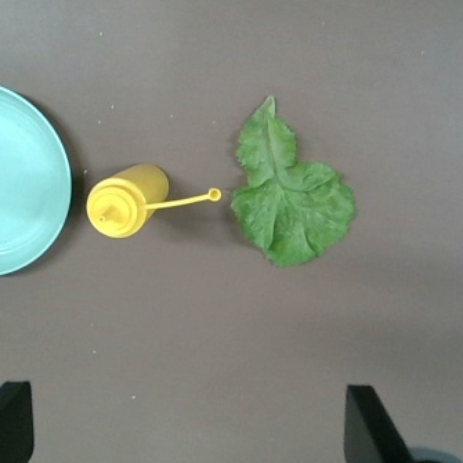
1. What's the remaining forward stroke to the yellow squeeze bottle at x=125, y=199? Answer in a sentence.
Looking down the gripper's axis, the fingertips are behind the yellow squeeze bottle at x=125, y=199 by 245mm.
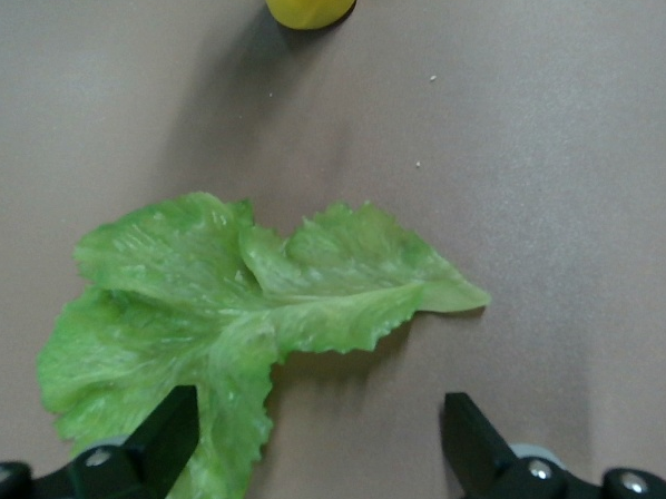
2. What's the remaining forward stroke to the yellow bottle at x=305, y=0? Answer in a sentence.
Looking down the gripper's axis, the fingertips are behind the yellow bottle at x=305, y=0 by 50mm.
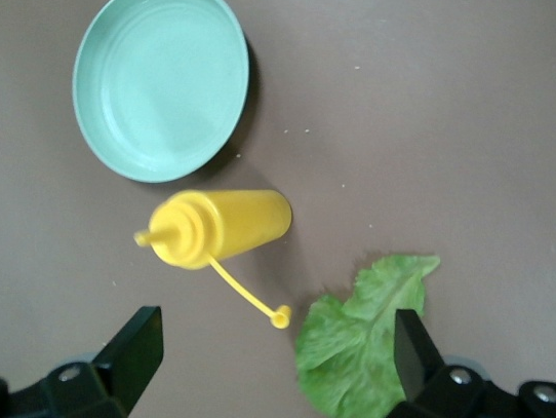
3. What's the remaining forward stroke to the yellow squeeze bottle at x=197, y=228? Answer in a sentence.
Looking down the gripper's axis, the fingertips are behind the yellow squeeze bottle at x=197, y=228 by 69mm.
